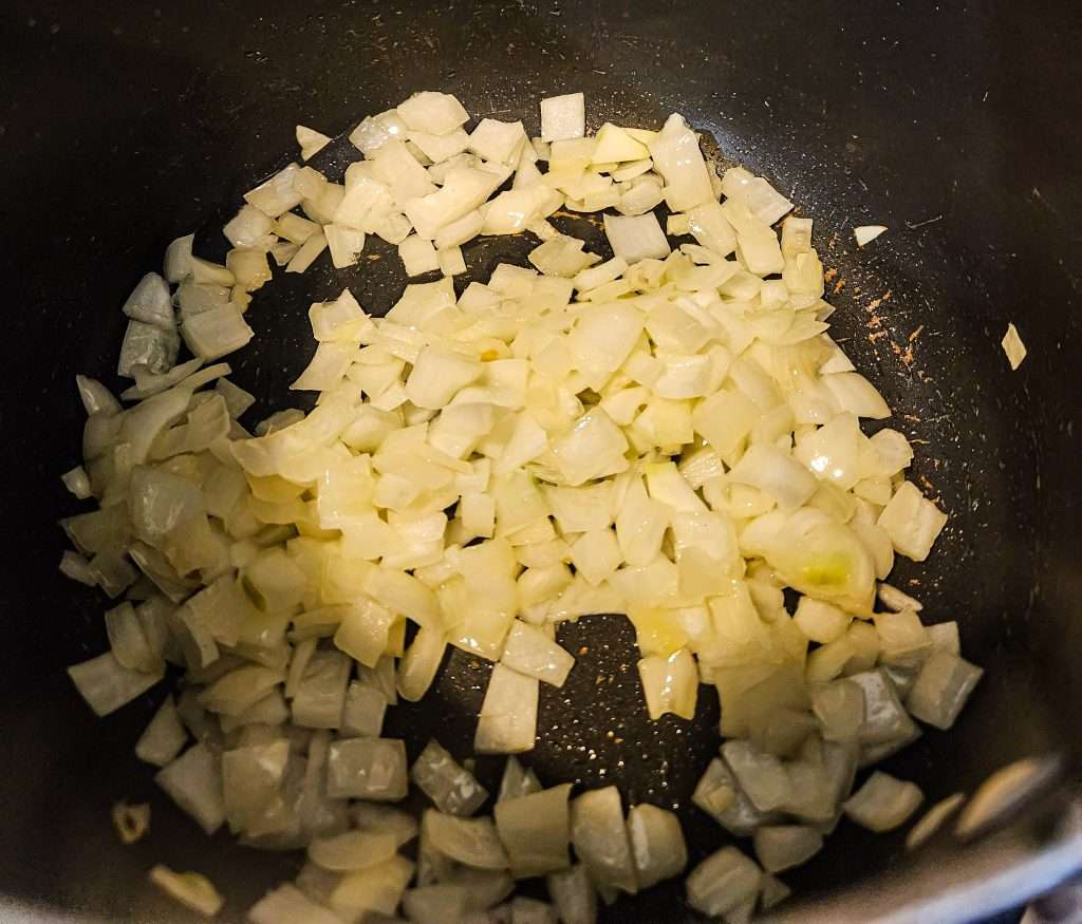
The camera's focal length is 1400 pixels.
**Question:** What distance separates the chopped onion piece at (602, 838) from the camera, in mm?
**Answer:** 233 millimeters

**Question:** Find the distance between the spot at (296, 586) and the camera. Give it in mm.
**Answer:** 243 millimeters

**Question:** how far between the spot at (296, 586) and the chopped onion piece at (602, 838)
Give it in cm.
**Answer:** 6.8 centimeters

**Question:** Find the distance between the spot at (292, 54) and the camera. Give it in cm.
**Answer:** 28.9 centimeters

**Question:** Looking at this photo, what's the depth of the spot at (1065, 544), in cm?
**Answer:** 24.5 centimeters

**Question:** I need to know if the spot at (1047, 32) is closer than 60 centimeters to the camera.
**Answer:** yes

